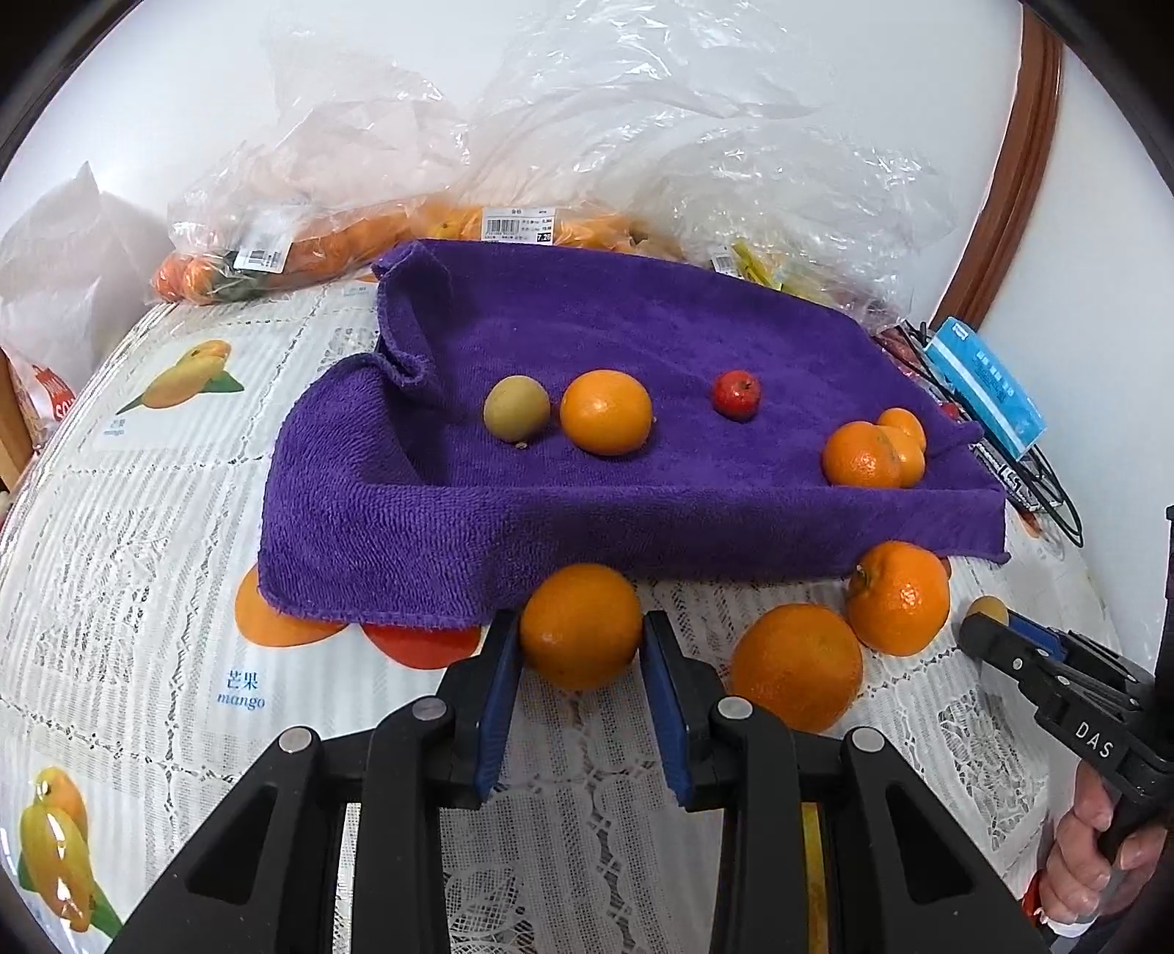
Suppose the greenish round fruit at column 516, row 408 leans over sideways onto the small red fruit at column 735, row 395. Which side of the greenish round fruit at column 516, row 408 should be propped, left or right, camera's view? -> Right
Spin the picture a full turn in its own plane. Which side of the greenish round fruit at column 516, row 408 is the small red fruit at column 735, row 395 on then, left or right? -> Right
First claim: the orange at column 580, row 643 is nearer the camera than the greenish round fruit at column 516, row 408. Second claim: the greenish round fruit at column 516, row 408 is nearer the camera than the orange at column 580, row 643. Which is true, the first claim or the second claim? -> The first claim
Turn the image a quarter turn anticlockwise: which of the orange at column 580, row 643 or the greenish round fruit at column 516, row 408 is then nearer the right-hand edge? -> The orange
